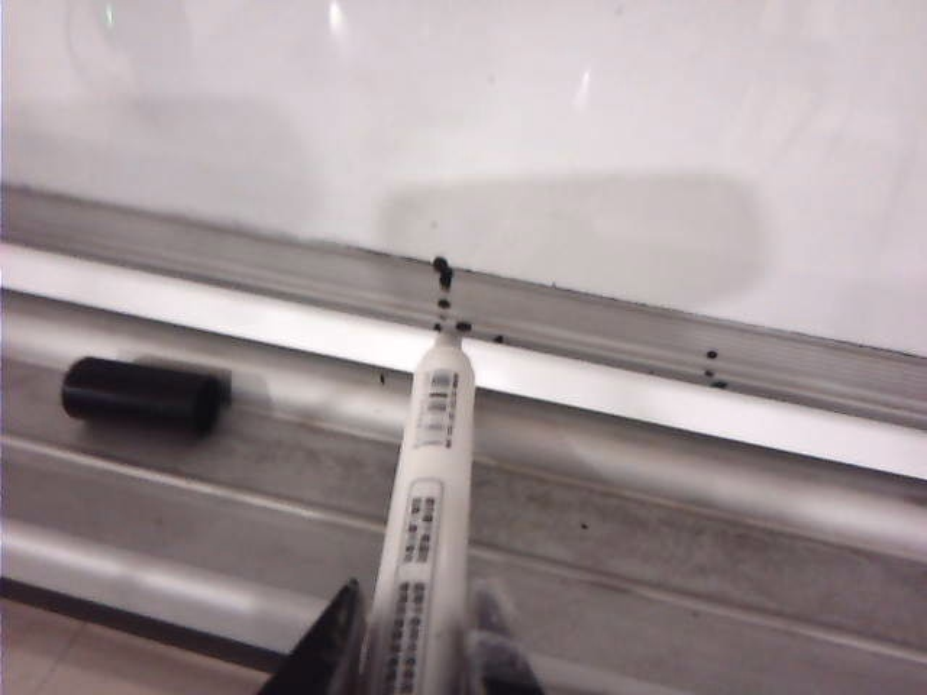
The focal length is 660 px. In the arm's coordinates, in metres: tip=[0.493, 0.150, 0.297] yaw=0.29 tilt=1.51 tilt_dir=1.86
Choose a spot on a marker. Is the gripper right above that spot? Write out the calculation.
Marker: at (432, 494)
Where the gripper would land: (412, 625)
Offset right in the picture ≈ 0.002 m
Offset up in the picture ≈ 0.027 m
Picture right, in the arm's axes = (cos(yaw), sin(yaw)) = (cos(0.29), sin(0.29)) = (0.958, 0.286)
Picture up, in the arm's axes = (-sin(yaw), cos(yaw)) = (-0.286, 0.958)
Move = offset right × picture right + offset up × picture up = 0.002 × (0.958, 0.286) + 0.027 × (-0.286, 0.958) = (-0.006, 0.026) m
Goal = tip + move = (0.493, 0.150) + (-0.006, 0.026) = (0.487, 0.176) m
Length of the move = √((-0.006)² + 0.026²) = 0.027 m
Lined up (within 0.02 m)? 0.027 ≥ 0.02, so no
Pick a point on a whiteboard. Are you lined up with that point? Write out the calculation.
Whiteboard: at (580, 118)
Where the gripper would land: (412, 625)
Offset right in the picture ≈ 0.028 m
Offset up in the picture ≈ 0.070 m
Picture right, in the arm's axes = (cos(yaw), sin(yaw)) = (cos(0.29), sin(0.29)) = (0.958, 0.286)
Picture up, in the arm's axes = (-sin(yaw), cos(yaw)) = (-0.286, 0.958)
Move = offset right × picture right + offset up × picture up = 0.028 × (0.958, 0.286) + 0.070 × (-0.286, 0.958) = (0.007, 0.075) m
Goal = tip + move = (0.493, 0.150) + (0.007, 0.075) = (0.500, 0.225) m
Length of the move = √(0.007² + 0.075²) = 0.075 m
Lined up (within 0.02 m)? 0.075 ≥ 0.02, so no
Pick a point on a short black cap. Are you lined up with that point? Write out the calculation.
Short black cap: at (142, 396)
Where the gripper would land: (412, 625)
Offset right in the picture ≈ -0.069 m
Offset up in the picture ≈ 0.062 m
Picture right, in the arm's axes = (cos(yaw), sin(yaw)) = (cos(0.29), sin(0.29)) = (0.958, 0.286)
Picture up, in the arm's axes = (-sin(yaw), cos(yaw)) = (-0.286, 0.958)
Move = offset right × picture right + offset up × picture up = -0.069 × (0.958, 0.286) + 0.062 × (-0.286, 0.958) = (-0.084, 0.040) m
Goal = tip + move = (0.493, 0.150) + (-0.084, 0.040) = (0.409, 0.190) m
Length of the move = √((-0.084)² + 0.040²) = 0.093 m
Lined up (within 0.02 m)? 0.093 ≥ 0.02, so no
